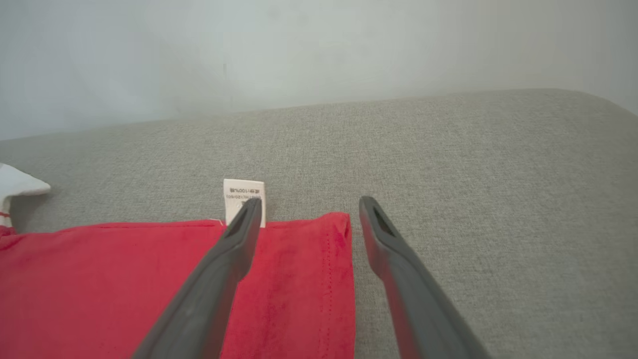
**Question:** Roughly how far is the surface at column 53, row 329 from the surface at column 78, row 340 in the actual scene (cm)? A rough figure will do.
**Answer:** The surface at column 78, row 340 lies at a distance from the surface at column 53, row 329 of about 2cm.

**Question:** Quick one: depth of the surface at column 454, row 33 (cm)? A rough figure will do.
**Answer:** The camera depth at the surface at column 454, row 33 is 33cm.

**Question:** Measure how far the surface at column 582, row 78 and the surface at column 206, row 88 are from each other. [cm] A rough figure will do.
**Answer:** Straight-line distance, the surface at column 582, row 78 to the surface at column 206, row 88: 61cm.

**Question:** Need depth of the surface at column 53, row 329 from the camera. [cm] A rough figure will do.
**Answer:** Measured from the camera, the surface at column 53, row 329 is 13cm away.

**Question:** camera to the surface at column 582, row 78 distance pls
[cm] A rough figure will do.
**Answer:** From where the picture was taken, the surface at column 582, row 78 is about 37cm away.

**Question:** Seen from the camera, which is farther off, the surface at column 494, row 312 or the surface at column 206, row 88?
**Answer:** Of the pair the surface at column 494, row 312 and the surface at column 206, row 88, the one farther out is the surface at column 206, row 88.

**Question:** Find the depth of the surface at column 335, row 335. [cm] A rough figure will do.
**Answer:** The distance from the camera to the surface at column 335, row 335 is 12cm.

